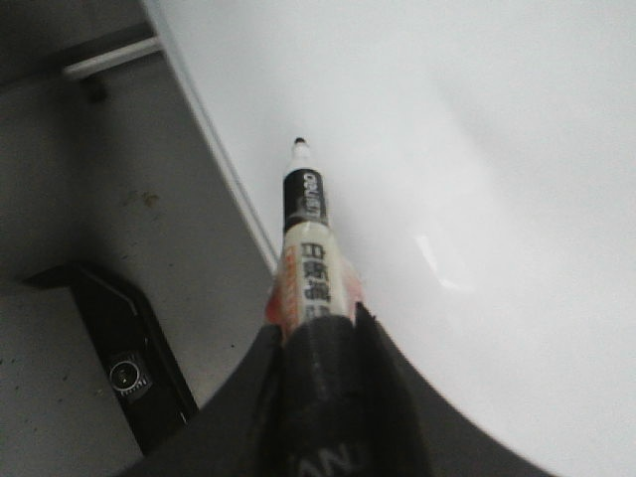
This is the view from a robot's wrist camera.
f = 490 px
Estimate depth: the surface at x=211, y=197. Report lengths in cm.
115.8

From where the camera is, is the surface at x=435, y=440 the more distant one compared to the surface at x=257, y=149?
No.

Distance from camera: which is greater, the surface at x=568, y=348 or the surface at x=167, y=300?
surface at x=167, y=300

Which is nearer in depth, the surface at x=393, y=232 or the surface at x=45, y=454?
surface at x=393, y=232

